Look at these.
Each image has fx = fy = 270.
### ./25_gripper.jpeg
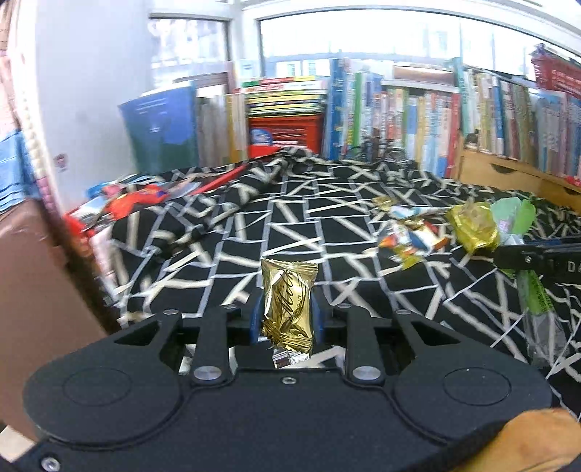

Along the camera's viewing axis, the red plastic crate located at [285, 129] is 28.2 inches out.
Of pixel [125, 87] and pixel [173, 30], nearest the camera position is pixel [125, 87].
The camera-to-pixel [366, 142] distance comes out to 26.5 inches.
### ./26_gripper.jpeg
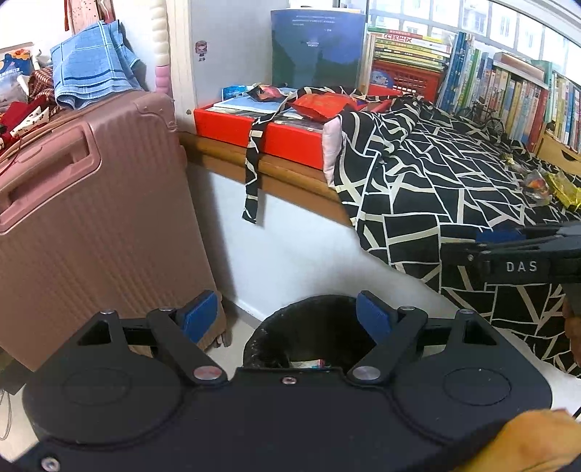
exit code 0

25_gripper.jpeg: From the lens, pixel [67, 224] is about 18.6 inches away.
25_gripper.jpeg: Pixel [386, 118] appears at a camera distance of 24.9 inches.
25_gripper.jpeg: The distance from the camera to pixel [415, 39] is 26.6 inches.
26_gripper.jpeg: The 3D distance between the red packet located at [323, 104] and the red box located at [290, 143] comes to 3.3 inches.
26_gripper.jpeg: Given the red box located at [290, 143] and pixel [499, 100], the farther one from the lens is pixel [499, 100].
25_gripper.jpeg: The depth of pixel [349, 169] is 24.8 inches.
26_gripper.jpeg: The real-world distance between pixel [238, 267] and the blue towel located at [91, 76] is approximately 23.5 inches.
